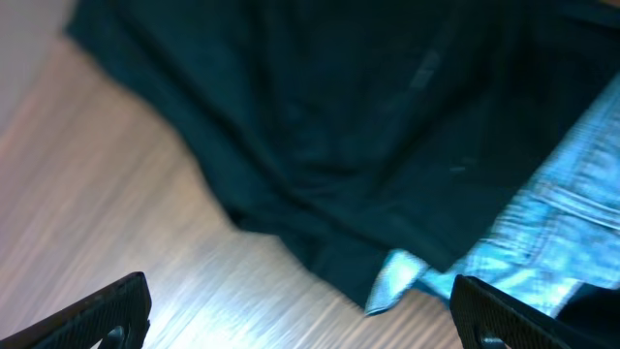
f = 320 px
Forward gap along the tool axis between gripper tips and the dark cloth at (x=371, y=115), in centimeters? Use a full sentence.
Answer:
To be level with the dark cloth at (x=371, y=115), the gripper must still advance 14.2 cm.
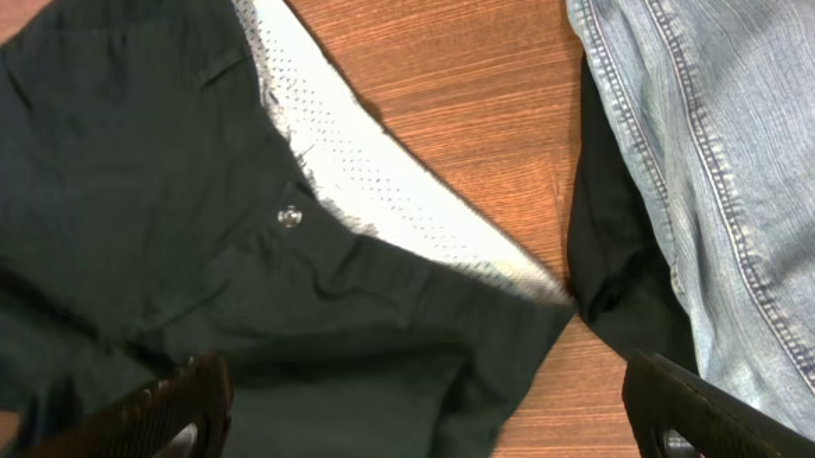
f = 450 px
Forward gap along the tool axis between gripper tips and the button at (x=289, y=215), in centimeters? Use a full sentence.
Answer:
To be level with the button at (x=289, y=215), the gripper must still advance 22.0 cm.
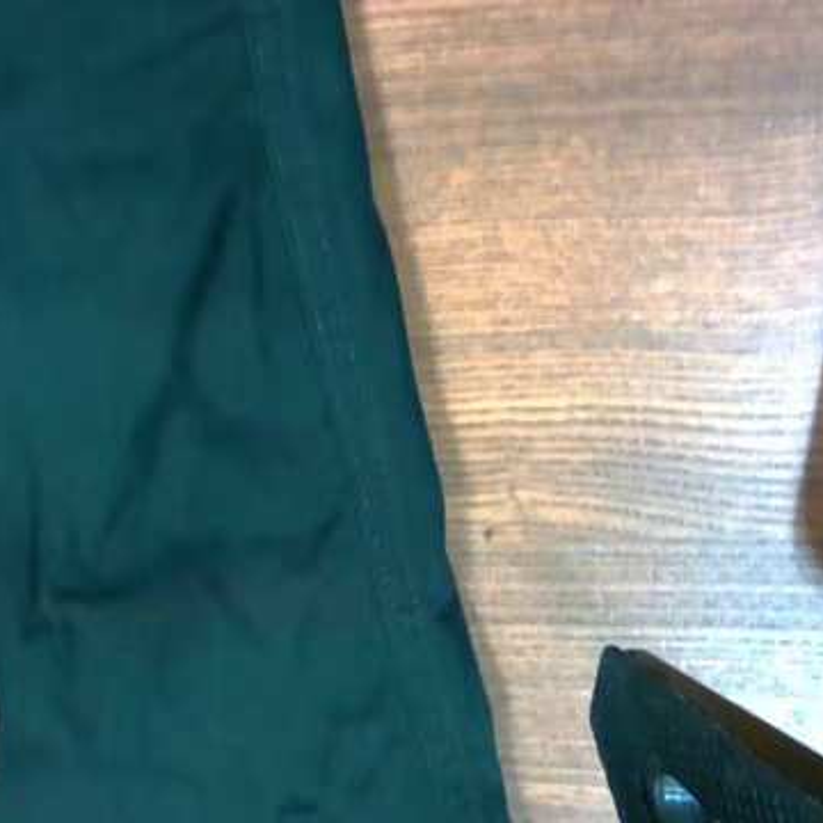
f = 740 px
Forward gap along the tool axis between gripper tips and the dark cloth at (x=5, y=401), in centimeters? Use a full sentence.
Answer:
To be level with the dark cloth at (x=5, y=401), the gripper must still advance 11.7 cm.
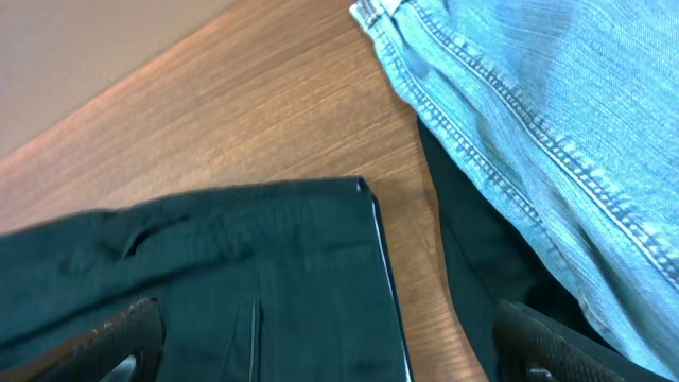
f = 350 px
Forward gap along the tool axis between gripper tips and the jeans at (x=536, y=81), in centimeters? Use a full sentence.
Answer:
To be level with the jeans at (x=536, y=81), the gripper must still advance 12.3 cm.
